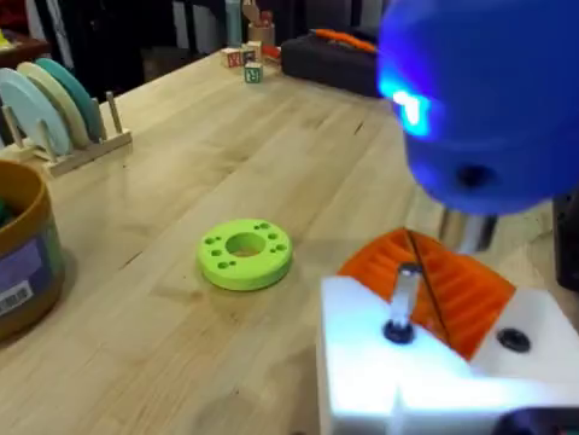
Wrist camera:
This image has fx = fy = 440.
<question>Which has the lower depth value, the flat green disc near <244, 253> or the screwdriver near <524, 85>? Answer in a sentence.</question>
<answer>It looks like the screwdriver is nearer.</answer>
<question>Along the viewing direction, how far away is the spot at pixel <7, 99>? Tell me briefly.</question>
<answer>54.7 centimetres from the camera.</answer>
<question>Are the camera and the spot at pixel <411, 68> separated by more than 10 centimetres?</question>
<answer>no</answer>
